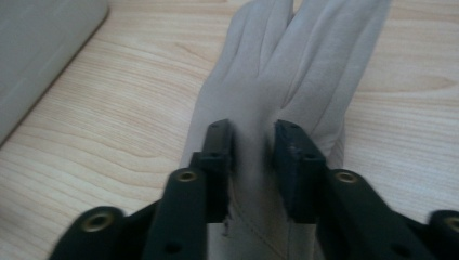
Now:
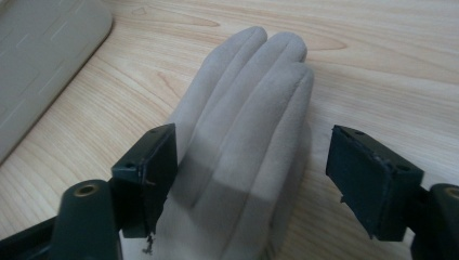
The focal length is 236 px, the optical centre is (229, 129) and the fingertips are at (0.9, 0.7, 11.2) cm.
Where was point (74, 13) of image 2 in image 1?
out of view
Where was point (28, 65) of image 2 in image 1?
[30, 39]
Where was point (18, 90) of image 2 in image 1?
[19, 66]
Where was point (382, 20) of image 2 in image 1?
out of view
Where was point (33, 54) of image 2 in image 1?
[35, 28]
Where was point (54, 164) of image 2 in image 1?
[74, 140]
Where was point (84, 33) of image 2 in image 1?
[85, 13]
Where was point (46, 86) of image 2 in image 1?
[46, 65]
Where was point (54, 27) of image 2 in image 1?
[58, 2]
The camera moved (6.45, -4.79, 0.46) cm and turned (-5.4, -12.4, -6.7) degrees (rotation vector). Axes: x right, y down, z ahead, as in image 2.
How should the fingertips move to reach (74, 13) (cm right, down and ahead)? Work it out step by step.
Match in image 1: out of view, so can't triangulate
Depth by eye ≈ 20.3 cm
Right of the camera ≈ -13.5 cm
Down from the camera ≈ -10.1 cm
Offset = (right, down, depth) - fingertips = (-13.5, -10.1, 20.3) - (0.9, 0.7, 11.2) = (-14.4, -10.8, 9.1) cm
Between the fingers? no
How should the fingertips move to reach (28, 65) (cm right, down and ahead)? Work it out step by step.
Match in image 1: (30, 39)
Lens distortion: small
Without the rotation = (30, 39) rotated by (5.4, 12.4, 6.7) degrees = (110, 9)
Parallax in x = 110 - 28 = 82 px
Pixels from centre = 110 - 229 = -119 px
Depth = (focal length × move right - pixels from centre × move ahead) / parallax = (236 × 6.45 - (-119) × 0.46) / 82 = (1522.2 - (-54.74)) / 82 = 1576.94 / 82 = 19.2 cm
Right of the camera = (x - centre x) × depth / focal length = (28 - 229) × 19.2 / 236 = -16.4 cm
Down from the camera = (y - centre y) × depth / focal length = (65 - 129) × 19.2 / 236 = -5.2 cm
Offset = (right, down, depth) - fingertips = (-16.4, -5.2, 19.2) - (0.9, 0.7, 11.2) = (-17.3, -5.9, 8.0) cm
Between the fingers? no
